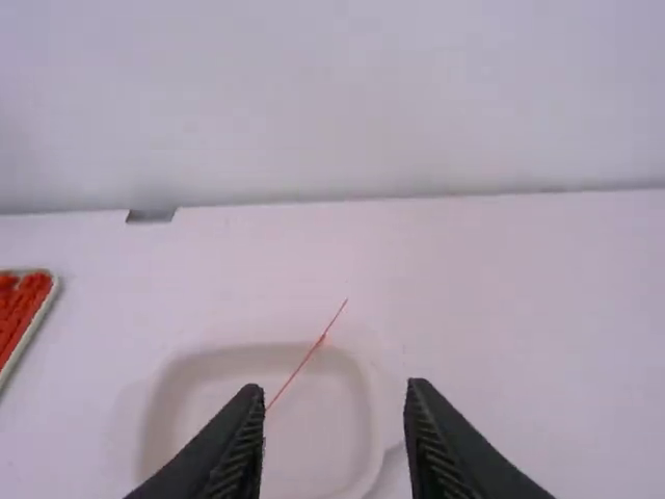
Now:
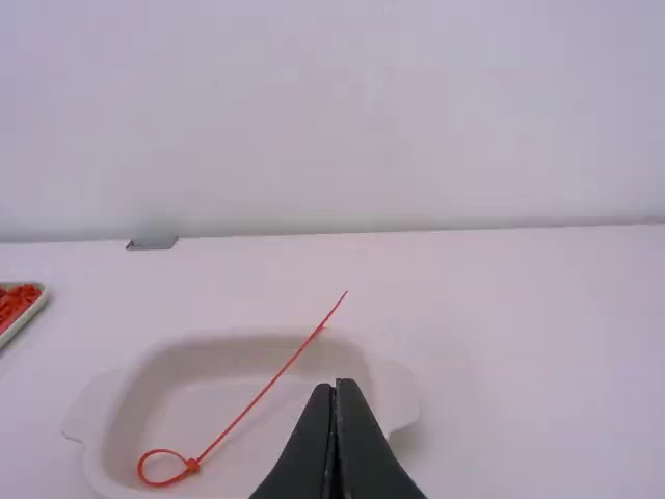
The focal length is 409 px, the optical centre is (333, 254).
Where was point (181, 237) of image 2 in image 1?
[180, 206]
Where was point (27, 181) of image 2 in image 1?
[13, 154]
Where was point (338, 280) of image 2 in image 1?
[338, 261]
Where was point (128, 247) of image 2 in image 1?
[127, 221]
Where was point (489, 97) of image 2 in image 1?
[503, 60]
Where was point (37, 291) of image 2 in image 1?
[48, 280]
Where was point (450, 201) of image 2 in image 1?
[453, 166]
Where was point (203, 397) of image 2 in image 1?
[219, 398]
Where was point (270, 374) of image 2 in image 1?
[278, 374]
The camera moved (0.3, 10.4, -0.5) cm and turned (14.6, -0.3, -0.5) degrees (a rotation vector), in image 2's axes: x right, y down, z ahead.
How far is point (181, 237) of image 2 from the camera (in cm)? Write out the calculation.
Match in image 1: (180, 206)
Lens distortion: small
Corrected for the turn = (180, 206) rotated by (-14.6, 0.3, 0.5) degrees = (182, 309)
Shift in y = 309 - 237 = 72 px
Pixels from centre = 309 - 254 = 55 px
Depth = (focal length × move down - pixels from centre × move ahead) / shift = (409 × 10.4 - 55 × (-0.5)) / 72 = (4253.6 - (-27.5)) / 72 = 4281.1 / 72 = 59.5 cm
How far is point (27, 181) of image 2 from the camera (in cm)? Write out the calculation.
Match in image 1: (13, 154)
Lens distortion: small
Corrected for the turn = (13, 154) rotated by (-14.6, 0.3, 0.5) degrees = (26, 258)
Shift in y = 258 - 181 = 77 px
Pixels from centre = 258 - 254 = 4 px
Depth = (focal length × move down - pixels from centre × move ahead) / shift = (409 × 10.4 - 4 × (-0.5)) / 77 = (4253.6 - (-2)) / 77 = 4255.6 / 77 = 55.3 cm
